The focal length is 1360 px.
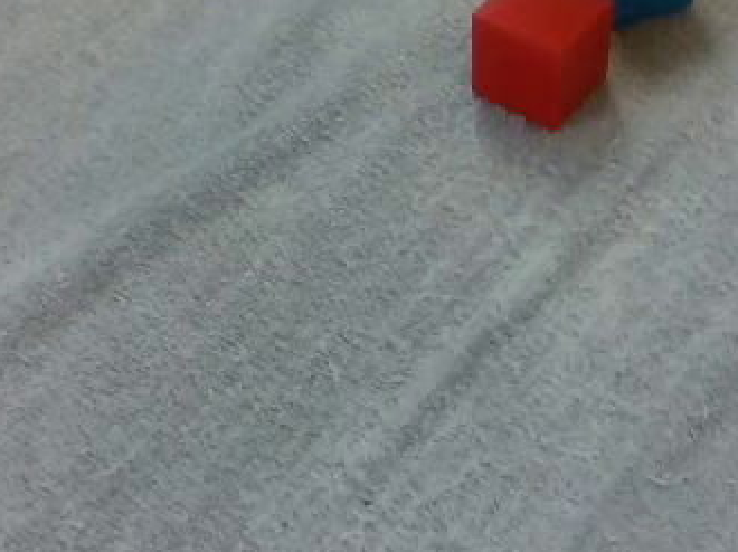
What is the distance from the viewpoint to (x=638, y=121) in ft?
1.71

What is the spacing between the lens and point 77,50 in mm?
561

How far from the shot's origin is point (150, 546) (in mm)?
415

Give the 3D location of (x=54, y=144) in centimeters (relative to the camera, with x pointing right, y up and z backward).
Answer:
(-11.5, 4.9, -52.7)

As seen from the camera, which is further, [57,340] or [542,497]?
[57,340]

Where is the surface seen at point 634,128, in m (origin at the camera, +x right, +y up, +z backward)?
(0.102, 0.057, -0.520)

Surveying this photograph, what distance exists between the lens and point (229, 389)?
0.45 metres

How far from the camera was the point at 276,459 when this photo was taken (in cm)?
43.2

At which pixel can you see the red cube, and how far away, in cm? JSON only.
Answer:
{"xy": [544, 41], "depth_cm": 49.8}

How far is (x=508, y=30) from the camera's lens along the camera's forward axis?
0.51 m

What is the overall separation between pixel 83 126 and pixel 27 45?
5.3cm

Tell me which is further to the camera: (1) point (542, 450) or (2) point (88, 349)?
(2) point (88, 349)

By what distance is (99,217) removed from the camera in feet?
1.65

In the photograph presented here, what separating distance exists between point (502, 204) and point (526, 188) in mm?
12

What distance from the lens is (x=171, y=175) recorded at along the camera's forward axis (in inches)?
20.26

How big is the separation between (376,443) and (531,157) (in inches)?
5.47

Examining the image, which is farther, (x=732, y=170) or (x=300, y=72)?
(x=300, y=72)

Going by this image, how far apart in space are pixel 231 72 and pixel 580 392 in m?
0.20
